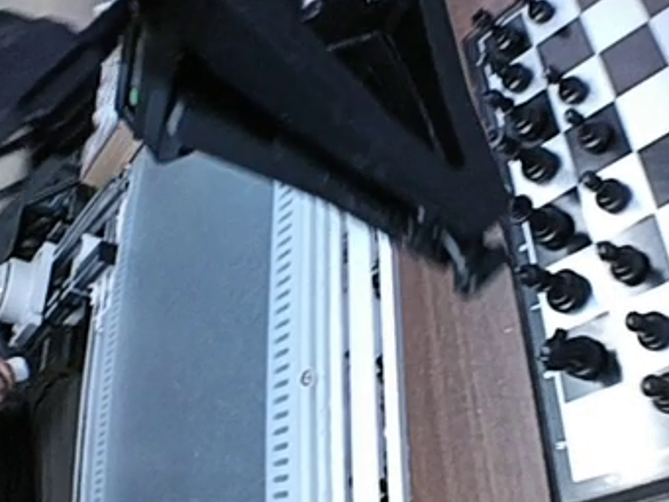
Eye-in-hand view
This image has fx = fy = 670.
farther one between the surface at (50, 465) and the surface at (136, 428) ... surface at (50, 465)
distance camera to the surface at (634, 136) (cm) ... 26.8
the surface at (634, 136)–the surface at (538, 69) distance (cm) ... 7.9
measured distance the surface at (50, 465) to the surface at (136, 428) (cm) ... 35.9
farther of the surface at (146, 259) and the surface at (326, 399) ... surface at (146, 259)
